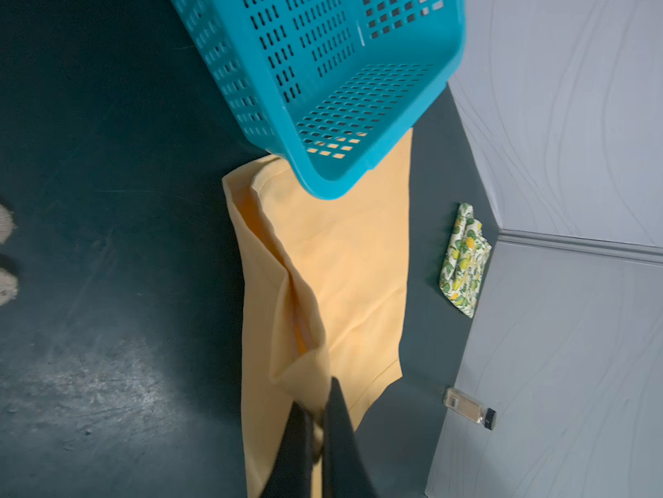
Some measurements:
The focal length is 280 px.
Camera-to-pixel <20, 305> range? Answer: 0.160 metres
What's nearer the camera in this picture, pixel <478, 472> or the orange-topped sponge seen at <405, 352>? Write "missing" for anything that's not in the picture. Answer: missing
Guess how far pixel <415, 470> is from the lens. Answer: 0.669 metres
